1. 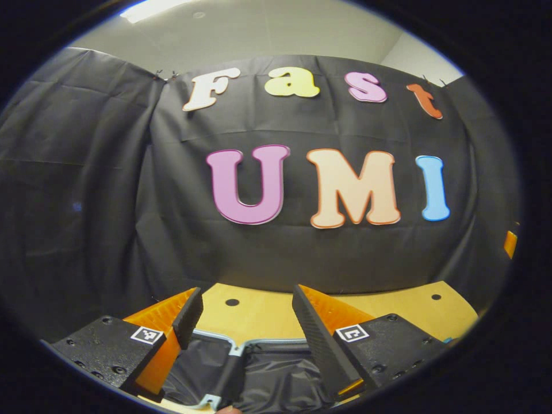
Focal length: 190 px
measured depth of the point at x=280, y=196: 0.596m.
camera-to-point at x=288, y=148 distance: 0.579m.
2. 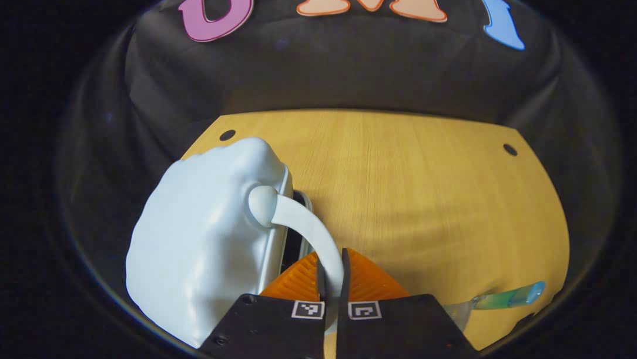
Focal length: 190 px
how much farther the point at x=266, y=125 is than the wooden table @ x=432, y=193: 0.214m.
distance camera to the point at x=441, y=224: 0.252m.
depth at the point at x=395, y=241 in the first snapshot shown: 0.551m.
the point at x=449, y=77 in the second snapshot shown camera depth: 0.319m.
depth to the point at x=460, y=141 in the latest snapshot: 0.364m.
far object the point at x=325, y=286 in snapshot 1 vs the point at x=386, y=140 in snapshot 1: The point at x=325, y=286 in snapshot 1.
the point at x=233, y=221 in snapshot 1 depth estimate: 0.649m.
